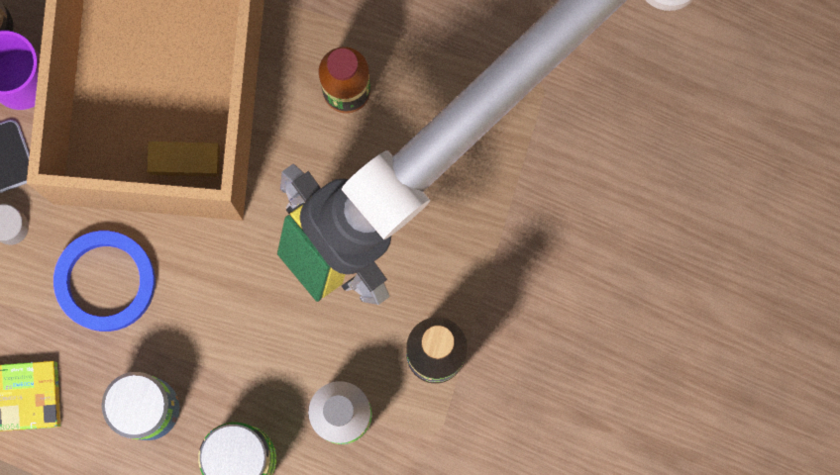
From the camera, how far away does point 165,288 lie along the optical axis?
2.440 m

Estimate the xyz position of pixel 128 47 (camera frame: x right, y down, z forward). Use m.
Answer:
(-0.308, -0.200, 2.464)

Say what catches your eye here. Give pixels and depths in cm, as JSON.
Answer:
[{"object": "bottle", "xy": [345, 79], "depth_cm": 231.6}]

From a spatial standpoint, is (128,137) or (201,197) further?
(128,137)

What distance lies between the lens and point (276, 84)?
2.463m

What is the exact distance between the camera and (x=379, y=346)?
2435mm

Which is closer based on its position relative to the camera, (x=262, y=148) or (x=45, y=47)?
(x=45, y=47)

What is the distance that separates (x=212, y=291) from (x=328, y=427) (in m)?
0.226

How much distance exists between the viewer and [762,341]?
2.437 meters

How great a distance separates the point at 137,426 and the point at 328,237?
12.96 inches

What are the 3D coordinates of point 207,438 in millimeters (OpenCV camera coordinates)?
(-209, 198, 2291)

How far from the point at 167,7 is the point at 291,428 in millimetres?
464

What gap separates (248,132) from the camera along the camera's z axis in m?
2.415

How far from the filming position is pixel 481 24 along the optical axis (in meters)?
2.471

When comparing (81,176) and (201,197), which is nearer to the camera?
(201,197)

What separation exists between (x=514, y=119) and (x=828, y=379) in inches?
16.78

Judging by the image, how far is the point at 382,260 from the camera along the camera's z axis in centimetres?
244.4

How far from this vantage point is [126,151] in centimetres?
245.2
